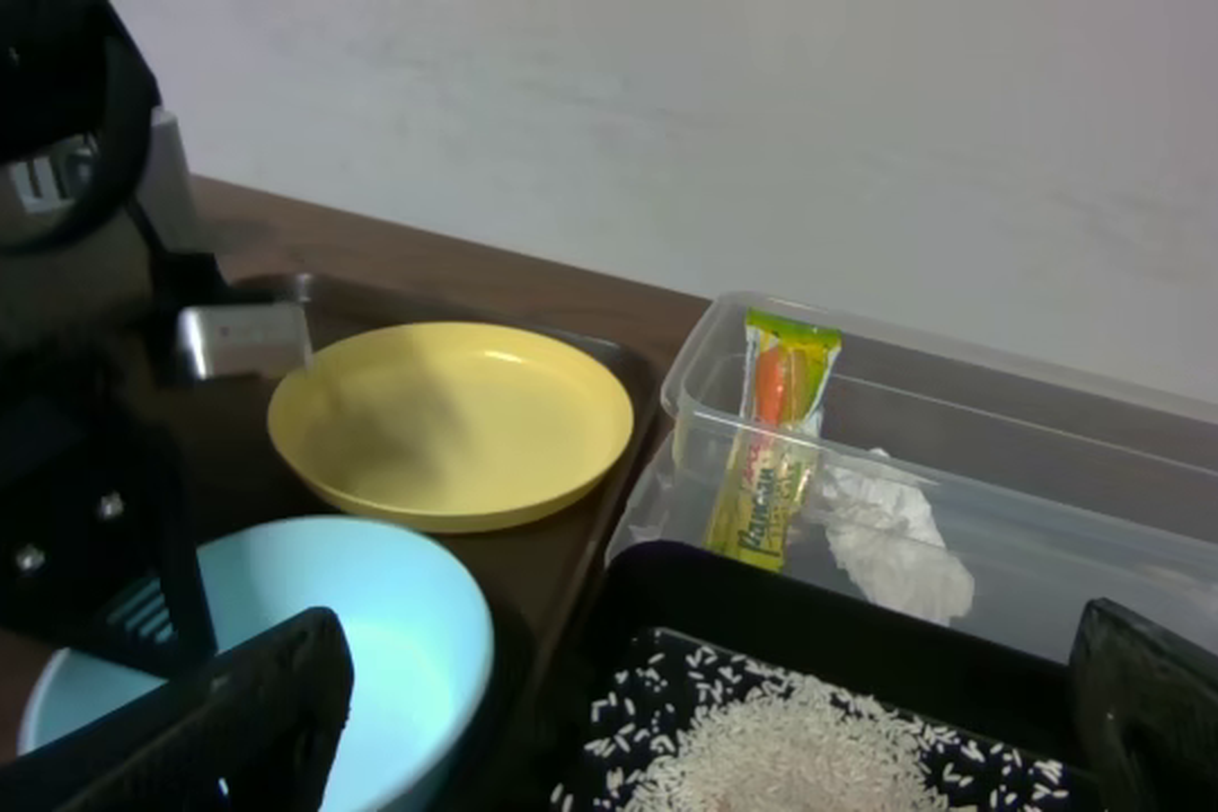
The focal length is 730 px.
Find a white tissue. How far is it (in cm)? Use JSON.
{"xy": [889, 549], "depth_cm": 32.8}
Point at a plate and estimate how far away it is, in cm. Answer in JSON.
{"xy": [454, 420], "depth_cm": 40.7}
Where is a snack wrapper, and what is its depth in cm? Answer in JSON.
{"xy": [795, 348], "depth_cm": 35.0}
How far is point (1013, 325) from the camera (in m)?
0.568
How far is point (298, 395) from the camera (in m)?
0.383
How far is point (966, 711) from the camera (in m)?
0.283
